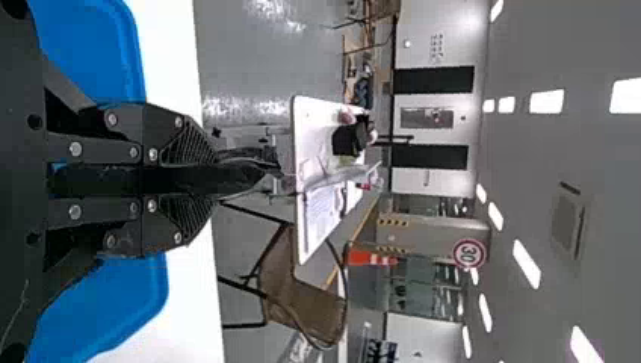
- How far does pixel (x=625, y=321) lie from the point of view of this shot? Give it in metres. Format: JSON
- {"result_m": 2.620}
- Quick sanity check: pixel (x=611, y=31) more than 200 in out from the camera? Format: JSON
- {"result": false}
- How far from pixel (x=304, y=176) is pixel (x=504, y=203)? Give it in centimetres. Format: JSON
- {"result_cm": 615.8}
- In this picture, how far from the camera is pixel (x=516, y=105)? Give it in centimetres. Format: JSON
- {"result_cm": 571.4}
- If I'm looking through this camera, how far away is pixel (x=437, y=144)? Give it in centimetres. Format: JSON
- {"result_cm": 906.9}
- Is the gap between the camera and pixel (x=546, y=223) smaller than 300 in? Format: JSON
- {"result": true}
